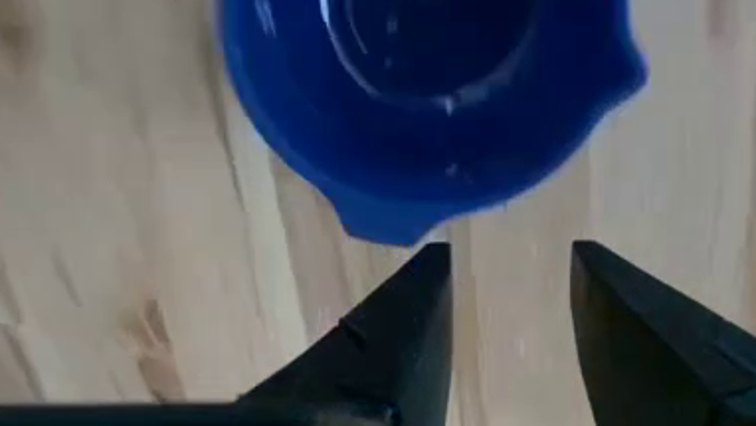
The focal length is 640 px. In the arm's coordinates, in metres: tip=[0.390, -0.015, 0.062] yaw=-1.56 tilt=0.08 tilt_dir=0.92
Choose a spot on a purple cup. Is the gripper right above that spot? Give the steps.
Purple cup: at (424, 14)
Going straight down, the gripper lands at: (517, 216)
Gap right in the picture ~ -0.023 m
Gap up in the picture ~ 0.036 m
Picture right, in the arm's axes = (cos(yaw), sin(yaw)) = (cos(-1.56), sin(-1.56)) = (0.011, -1.000)
Picture up, in the arm's axes = (-sin(yaw), cos(yaw)) = (1.000, 0.011)
Move = gap right * picture right + gap up * picture up = -0.023 * (0.011, -1.000) + 0.036 * (1.000, 0.011) = (0.036, 0.023) m
Target = tip + move = (0.390, -0.015) + (0.036, 0.023) = (0.426, 0.008) m
Distance to move = sqrt(0.036**2 + 0.023**2) = 0.043 m
Lined up (within 0.02 m)? 0.043 >= 0.02, so no
